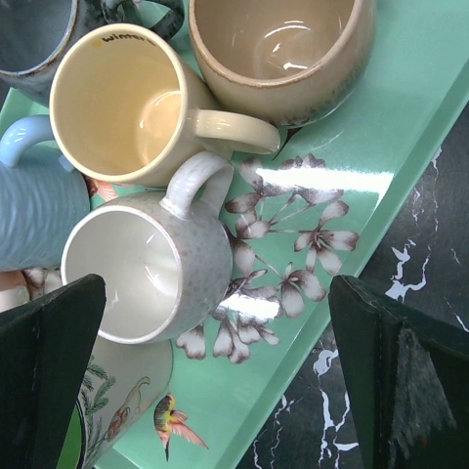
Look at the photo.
the tan mug at (x=133, y=112) horizontal offset from tool tip: Left by 0.062 meters
the off-white mug at (x=156, y=244) side-to-side offset: Left by 0.051 meters
left/right shift for the tray at (x=374, y=147): Right by 0.102 meters
fingertip plane to the off-white mug at (x=156, y=244): 0.101 meters
